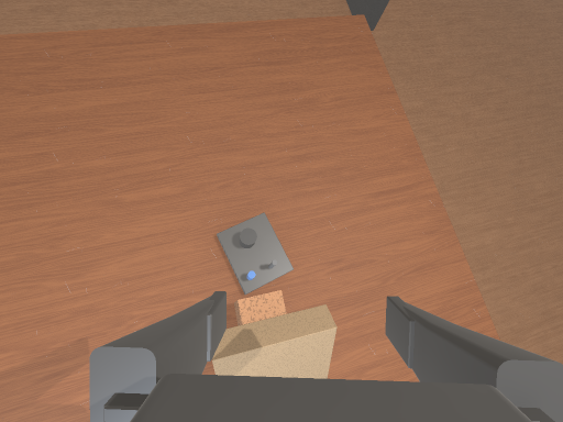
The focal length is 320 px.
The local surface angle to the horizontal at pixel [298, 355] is 53°.
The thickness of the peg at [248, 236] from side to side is 2.4 centimeters.
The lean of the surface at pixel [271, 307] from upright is 90°.
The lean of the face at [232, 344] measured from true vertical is 53°.
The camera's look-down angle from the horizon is 70°.
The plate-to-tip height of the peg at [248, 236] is 2.7 centimeters.
